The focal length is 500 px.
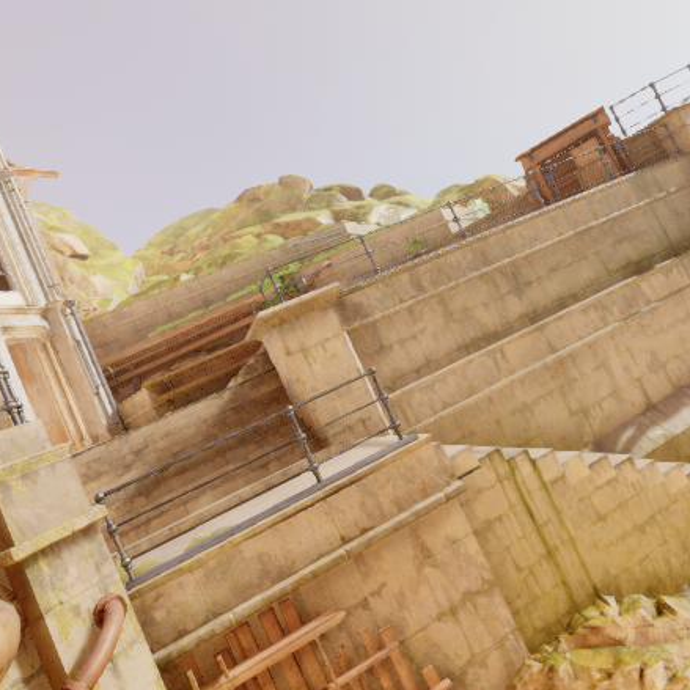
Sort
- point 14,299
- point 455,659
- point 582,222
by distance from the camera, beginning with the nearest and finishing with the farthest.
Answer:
point 455,659
point 582,222
point 14,299

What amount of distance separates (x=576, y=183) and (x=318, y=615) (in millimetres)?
13173

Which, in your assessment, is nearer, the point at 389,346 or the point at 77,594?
the point at 77,594

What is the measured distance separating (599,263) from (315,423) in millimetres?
7394

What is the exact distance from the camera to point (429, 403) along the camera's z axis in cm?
926

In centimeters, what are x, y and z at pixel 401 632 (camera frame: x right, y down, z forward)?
(62, 323, 565)

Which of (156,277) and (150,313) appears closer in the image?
(150,313)

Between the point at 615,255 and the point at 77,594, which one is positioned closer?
the point at 77,594

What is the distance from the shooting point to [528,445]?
968 centimetres

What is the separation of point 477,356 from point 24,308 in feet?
39.9

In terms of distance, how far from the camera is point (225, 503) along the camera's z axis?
7384mm

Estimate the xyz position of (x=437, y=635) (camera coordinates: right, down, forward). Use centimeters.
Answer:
(104, 332, 577)

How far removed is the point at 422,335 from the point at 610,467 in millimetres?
3904

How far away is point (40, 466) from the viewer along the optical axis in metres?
4.33

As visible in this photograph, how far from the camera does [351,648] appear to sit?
5.46 meters

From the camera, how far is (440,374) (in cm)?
940

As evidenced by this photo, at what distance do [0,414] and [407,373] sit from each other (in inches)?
383

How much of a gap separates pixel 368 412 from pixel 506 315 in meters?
3.85

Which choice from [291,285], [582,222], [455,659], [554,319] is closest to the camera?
[455,659]

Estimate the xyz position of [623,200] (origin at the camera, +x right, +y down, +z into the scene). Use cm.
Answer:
(625, -326, 1184)

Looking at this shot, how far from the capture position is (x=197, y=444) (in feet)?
28.8

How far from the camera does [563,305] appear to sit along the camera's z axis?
10.8 meters

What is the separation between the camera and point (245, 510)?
671 centimetres
